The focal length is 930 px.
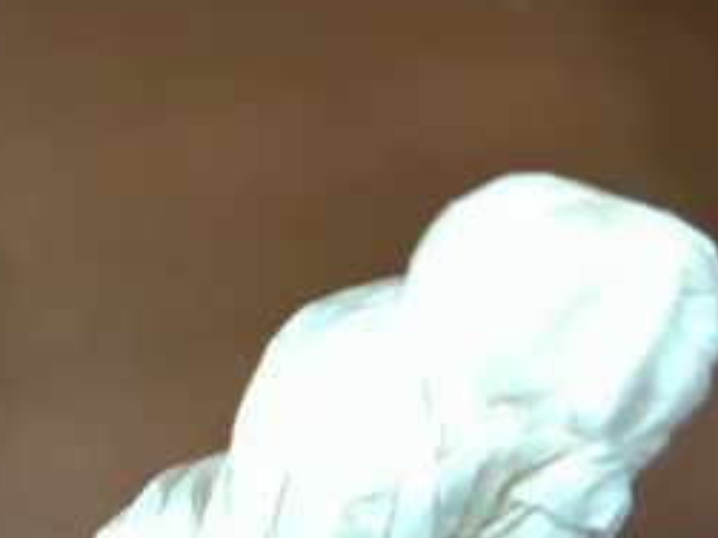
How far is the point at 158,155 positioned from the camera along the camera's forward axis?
0.308 m

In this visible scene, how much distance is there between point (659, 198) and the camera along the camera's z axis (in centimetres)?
30.9

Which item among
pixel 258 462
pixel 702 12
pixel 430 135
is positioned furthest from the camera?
pixel 702 12

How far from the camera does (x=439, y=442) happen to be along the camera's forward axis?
0.090m

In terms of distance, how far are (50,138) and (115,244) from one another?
1.89 inches

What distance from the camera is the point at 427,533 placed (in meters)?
0.089

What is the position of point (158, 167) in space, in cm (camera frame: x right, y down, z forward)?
(-6.6, -3.3, 30.6)

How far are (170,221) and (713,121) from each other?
7.20 inches

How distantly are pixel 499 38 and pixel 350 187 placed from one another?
0.080 meters

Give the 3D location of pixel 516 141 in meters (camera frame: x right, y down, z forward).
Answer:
(0.051, -0.041, 0.316)

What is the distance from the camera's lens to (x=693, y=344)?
10.1 cm

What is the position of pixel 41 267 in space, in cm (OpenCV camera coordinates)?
(-10.0, 0.0, 28.7)

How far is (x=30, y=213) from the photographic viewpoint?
296 millimetres

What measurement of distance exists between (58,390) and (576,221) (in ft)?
0.673

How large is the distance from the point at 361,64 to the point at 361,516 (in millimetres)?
260

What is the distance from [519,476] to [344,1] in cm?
27.0

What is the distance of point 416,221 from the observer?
0.986ft

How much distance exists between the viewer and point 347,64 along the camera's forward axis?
32.8 centimetres

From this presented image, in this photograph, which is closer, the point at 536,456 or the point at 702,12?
the point at 536,456

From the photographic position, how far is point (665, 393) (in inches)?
3.95

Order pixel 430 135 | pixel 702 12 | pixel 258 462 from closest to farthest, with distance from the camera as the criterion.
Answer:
pixel 258 462 → pixel 430 135 → pixel 702 12

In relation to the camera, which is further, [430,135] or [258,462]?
[430,135]
